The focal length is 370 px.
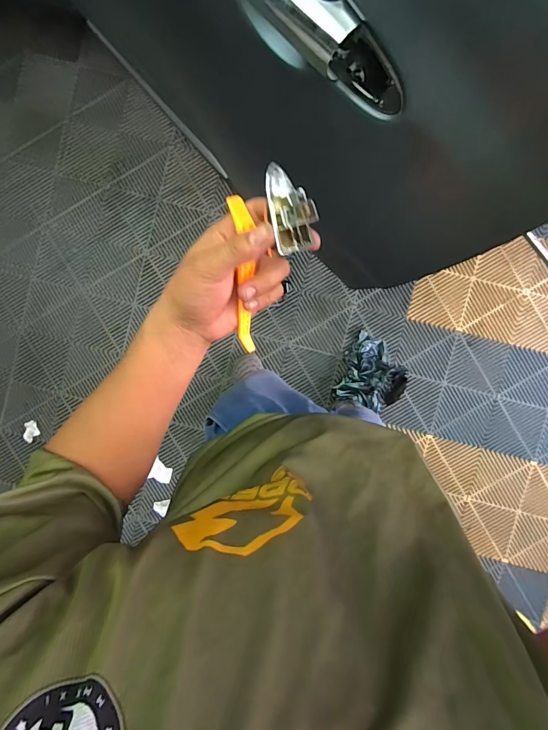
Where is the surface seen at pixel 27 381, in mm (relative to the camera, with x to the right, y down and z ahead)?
(-969, 66, 1471)

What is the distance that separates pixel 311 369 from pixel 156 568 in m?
1.228

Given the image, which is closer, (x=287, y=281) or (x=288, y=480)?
(x=288, y=480)

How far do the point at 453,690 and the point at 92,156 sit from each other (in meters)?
1.707

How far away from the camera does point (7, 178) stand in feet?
4.583

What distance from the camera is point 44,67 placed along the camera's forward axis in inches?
51.79

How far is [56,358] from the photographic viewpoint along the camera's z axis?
1449mm

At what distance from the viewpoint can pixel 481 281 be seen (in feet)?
4.560

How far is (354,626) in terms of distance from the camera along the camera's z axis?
0.718ft

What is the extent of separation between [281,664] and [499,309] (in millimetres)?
1515

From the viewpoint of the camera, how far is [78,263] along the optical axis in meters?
1.416

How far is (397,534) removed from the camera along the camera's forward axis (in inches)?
12.47

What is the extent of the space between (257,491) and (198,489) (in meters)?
0.088

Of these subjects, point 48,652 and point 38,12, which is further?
point 38,12

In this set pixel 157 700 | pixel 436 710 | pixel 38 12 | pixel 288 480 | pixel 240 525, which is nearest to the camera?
pixel 157 700

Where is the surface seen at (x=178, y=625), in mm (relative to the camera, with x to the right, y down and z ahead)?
(-47, 128, 184)

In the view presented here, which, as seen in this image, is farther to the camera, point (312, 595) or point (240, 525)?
point (240, 525)

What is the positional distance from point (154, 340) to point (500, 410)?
145.3cm

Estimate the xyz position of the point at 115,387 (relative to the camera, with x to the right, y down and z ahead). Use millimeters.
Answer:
(-145, 20, 344)

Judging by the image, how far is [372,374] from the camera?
1.321 m

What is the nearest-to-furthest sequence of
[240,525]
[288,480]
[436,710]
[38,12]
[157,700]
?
1. [157,700]
2. [436,710]
3. [240,525]
4. [288,480]
5. [38,12]

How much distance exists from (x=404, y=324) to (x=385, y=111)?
1168 mm

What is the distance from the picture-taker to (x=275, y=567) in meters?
0.226
